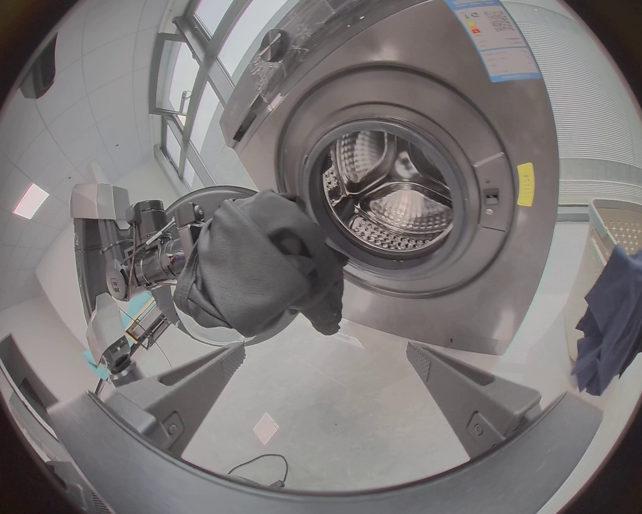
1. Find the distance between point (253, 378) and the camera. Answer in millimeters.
It's 653 mm away.
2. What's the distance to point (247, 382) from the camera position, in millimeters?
Close to 648 mm.
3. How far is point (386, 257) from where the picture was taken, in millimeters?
Maybe 418 mm.
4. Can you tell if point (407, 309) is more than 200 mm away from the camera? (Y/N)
Y
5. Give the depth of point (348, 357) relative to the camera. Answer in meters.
It's about 0.565 m away.
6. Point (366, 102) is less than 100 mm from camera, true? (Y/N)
N
